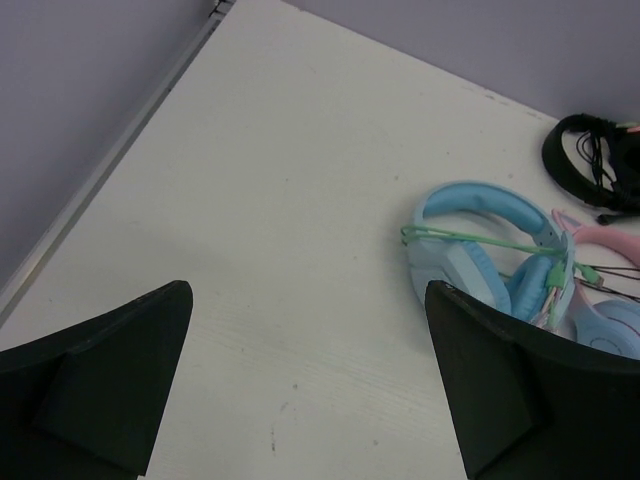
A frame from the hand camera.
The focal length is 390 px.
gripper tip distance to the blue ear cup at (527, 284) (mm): 315
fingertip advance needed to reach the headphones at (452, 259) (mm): 138
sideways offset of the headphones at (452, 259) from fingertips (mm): 127 to the right
